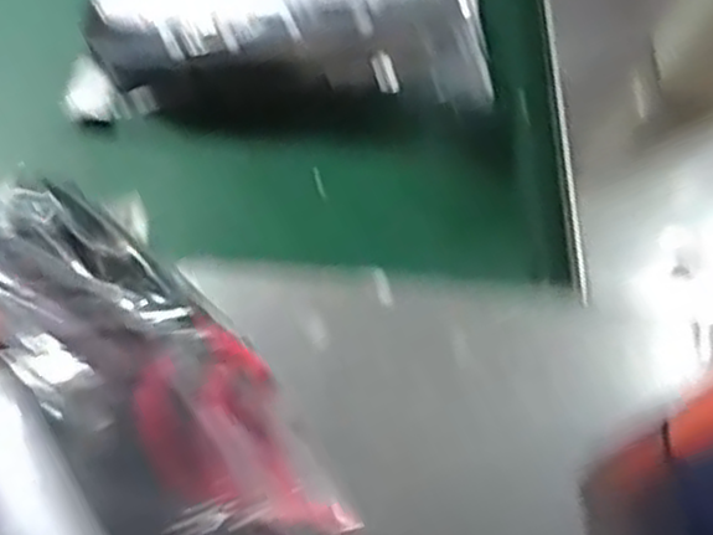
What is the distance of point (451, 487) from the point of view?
53.6 centimetres

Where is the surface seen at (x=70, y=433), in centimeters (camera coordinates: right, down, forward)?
(-10.3, 6.0, 32.3)

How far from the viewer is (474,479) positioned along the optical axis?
0.536 m

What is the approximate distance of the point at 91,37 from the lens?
65.8cm

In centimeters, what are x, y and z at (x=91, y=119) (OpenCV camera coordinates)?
(-18.6, -10.3, 63.0)

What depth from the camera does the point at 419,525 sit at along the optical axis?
528 millimetres

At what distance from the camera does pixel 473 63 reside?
0.643 meters

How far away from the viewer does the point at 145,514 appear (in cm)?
30.8

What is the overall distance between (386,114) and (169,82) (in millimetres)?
150

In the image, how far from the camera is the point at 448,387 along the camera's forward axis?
0.562 m

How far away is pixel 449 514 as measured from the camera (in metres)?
0.528

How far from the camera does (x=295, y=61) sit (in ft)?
2.095

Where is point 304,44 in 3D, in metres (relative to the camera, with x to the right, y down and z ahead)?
(-0.039, -0.151, 0.634)

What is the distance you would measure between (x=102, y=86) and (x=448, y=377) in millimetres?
307
